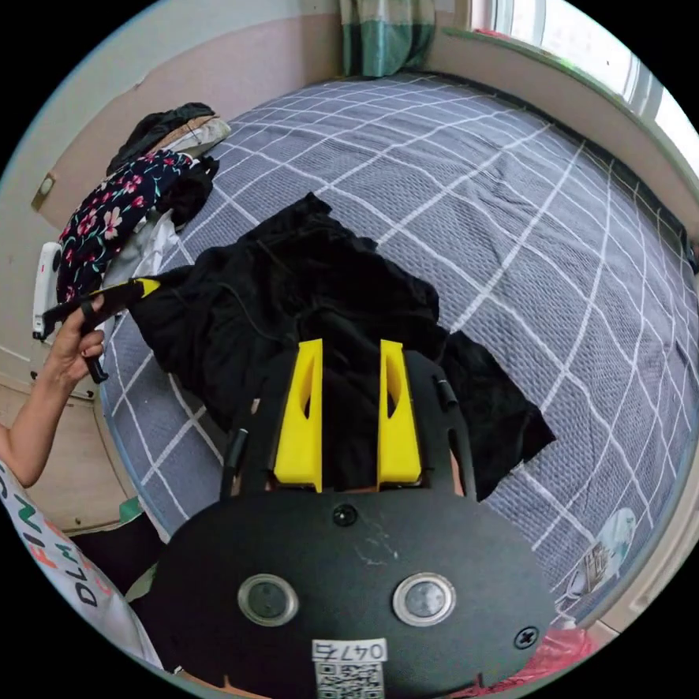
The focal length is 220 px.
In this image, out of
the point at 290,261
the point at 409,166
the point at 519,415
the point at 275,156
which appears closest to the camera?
the point at 519,415

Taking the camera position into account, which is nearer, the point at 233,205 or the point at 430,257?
the point at 430,257

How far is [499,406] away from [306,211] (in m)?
0.347

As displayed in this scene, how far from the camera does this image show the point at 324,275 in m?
0.249

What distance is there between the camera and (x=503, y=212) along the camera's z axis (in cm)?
27.5

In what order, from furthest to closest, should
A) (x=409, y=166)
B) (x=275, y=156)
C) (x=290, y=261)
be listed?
1. (x=275, y=156)
2. (x=409, y=166)
3. (x=290, y=261)

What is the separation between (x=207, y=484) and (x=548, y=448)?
449mm

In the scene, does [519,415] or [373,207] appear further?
[373,207]

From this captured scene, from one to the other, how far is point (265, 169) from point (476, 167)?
438mm

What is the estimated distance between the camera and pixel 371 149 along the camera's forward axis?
337mm

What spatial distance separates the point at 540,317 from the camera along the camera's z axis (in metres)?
0.224

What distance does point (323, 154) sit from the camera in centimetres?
35.0

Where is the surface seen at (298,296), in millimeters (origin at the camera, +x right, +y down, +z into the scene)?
(-60, -62, 250)

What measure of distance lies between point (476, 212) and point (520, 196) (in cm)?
13.8

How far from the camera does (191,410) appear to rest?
0.262 metres

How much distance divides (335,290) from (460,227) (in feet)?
0.718

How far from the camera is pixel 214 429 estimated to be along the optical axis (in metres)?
0.254

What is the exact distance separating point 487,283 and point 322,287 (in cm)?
21.3

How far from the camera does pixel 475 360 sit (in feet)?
0.711

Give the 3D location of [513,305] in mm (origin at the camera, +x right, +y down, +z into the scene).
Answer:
(209, -56, 232)

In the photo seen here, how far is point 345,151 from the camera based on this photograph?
0.344 metres

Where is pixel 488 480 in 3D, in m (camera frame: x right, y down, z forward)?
(0.137, 0.132, 0.170)

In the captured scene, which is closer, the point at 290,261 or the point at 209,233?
the point at 290,261
